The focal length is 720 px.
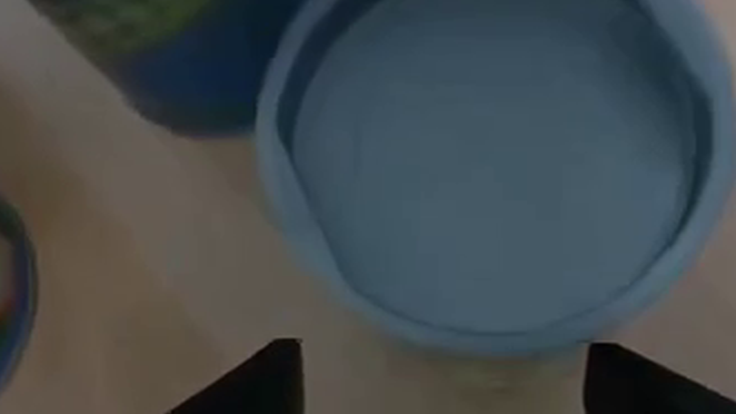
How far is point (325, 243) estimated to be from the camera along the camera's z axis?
9.8cm

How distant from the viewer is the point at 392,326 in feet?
0.305

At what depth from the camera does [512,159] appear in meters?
0.100

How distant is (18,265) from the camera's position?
15.7 cm

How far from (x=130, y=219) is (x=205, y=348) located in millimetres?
36

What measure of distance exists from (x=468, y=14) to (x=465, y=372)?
71mm

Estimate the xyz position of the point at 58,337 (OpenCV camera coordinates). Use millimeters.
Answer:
(-69, 29, 160)

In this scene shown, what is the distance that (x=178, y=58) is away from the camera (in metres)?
0.138

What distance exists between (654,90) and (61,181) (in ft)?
0.444

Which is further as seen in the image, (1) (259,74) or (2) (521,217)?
(1) (259,74)

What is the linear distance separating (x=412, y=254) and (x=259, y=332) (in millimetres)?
66

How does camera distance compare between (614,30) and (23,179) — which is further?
(23,179)

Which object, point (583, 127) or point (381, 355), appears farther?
point (381, 355)

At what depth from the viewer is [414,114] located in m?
0.104

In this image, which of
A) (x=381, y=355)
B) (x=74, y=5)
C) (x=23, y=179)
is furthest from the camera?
(x=23, y=179)

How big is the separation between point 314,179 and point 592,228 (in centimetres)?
3.9

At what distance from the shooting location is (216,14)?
12.9cm

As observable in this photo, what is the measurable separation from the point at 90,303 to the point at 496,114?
0.348 feet

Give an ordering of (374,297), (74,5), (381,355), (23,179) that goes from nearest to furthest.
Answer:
1. (374,297)
2. (74,5)
3. (381,355)
4. (23,179)

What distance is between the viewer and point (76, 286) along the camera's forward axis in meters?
0.164

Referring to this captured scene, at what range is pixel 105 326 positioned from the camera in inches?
6.29

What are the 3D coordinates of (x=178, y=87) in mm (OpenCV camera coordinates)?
(-38, -24, 148)

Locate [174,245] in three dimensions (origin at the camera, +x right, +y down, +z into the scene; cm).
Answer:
(-4.3, 0.9, 16.3)
